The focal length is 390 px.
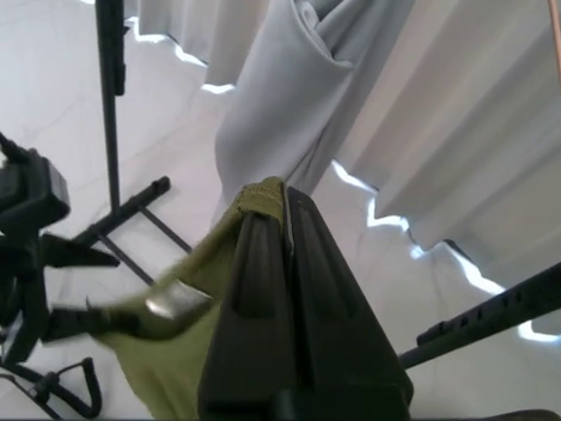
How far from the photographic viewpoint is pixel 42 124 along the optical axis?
3.745 ft

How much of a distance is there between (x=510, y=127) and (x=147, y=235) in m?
0.963

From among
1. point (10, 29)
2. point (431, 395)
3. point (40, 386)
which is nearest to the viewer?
point (40, 386)

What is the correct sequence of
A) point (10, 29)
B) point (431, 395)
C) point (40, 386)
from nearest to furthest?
point (40, 386) < point (431, 395) < point (10, 29)

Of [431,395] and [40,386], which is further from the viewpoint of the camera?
[431,395]

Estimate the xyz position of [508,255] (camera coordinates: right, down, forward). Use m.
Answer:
(0.664, 0.131, 1.183)

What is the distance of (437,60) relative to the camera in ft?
3.304

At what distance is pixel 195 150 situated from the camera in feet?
4.160

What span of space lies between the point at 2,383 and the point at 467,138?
124.3cm

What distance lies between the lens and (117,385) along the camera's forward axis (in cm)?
83.6

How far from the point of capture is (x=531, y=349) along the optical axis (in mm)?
1224

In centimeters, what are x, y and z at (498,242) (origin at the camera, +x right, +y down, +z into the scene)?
(63.2, 9.2, 118.1)

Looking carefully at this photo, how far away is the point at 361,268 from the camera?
3.936 ft

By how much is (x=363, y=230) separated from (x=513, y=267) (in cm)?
44.3

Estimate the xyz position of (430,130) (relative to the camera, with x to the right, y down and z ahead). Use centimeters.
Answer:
(41.0, -22.2, 110.5)

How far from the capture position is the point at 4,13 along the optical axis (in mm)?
1361

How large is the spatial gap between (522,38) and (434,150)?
1.029 ft

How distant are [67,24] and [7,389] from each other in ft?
4.364

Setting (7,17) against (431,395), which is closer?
(431,395)

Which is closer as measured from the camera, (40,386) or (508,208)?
(40,386)

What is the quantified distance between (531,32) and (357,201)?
65.8 centimetres

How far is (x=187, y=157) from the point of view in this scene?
1241 millimetres

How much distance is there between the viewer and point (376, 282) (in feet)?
3.870
